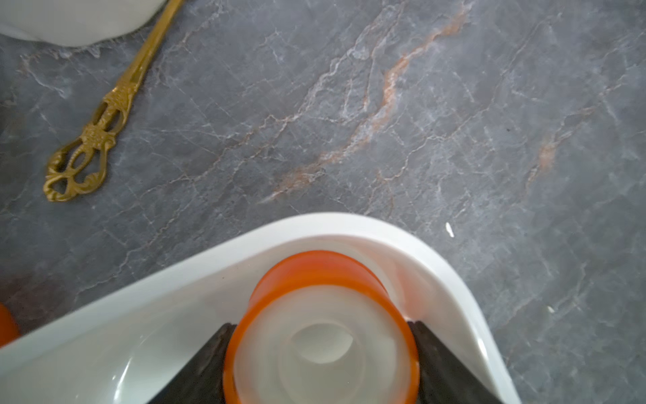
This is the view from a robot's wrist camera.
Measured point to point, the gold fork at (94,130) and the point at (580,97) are 298 mm apart.
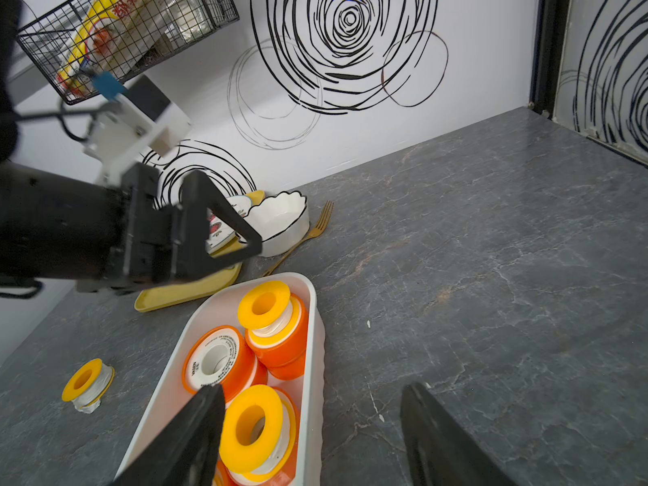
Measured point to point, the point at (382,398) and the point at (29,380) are 623 mm apart.
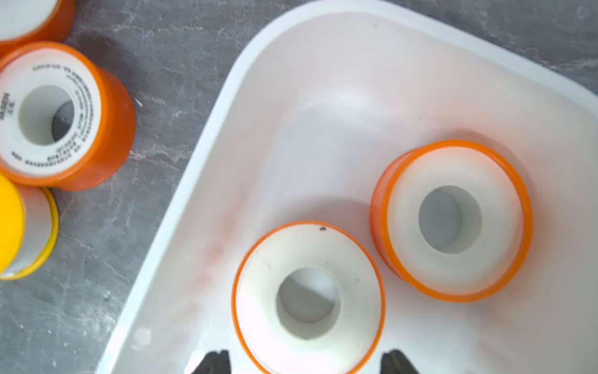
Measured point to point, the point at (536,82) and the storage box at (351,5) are 74 mm apart.
